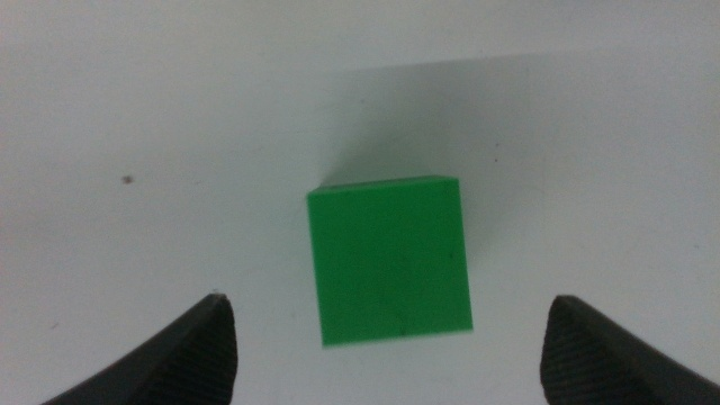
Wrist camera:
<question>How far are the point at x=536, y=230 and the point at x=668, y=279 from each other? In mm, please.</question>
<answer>62 millimeters</answer>
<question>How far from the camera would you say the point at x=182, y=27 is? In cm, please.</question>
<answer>20.2 centimeters</answer>
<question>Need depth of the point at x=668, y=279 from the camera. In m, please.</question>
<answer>0.219 meters</answer>
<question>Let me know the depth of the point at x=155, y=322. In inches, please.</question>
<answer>8.4 inches</answer>
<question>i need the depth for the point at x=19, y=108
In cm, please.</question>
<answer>20.3 centimeters</answer>
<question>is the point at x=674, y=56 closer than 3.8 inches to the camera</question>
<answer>nope</answer>
